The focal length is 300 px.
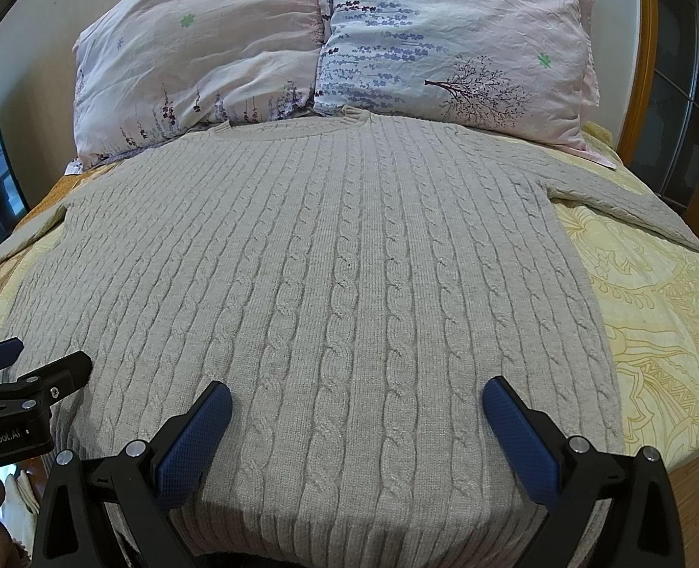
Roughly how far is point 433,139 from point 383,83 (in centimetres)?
11.7

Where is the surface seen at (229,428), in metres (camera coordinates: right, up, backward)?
(-0.045, -0.053, -0.097)

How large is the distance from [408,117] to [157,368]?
38.8 centimetres

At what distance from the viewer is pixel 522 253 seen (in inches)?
6.17

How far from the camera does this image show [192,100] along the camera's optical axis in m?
0.348

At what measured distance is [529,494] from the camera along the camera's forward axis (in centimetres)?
5.9

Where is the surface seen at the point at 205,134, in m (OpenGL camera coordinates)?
(-0.202, 0.211, -0.353)

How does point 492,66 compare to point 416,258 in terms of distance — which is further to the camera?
point 492,66

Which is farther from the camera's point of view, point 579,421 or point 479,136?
point 479,136

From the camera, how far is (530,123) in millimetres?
310

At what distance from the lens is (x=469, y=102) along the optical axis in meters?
0.313

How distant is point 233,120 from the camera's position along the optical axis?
38.1 centimetres

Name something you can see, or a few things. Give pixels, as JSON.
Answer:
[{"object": "beige cable-knit sweater", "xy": [320, 282]}, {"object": "yellow patterned bedspread", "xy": [667, 321]}]

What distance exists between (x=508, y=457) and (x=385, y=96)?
1.275 feet

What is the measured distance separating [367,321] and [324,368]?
28mm

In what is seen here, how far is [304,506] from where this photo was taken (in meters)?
0.079

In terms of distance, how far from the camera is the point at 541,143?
338mm
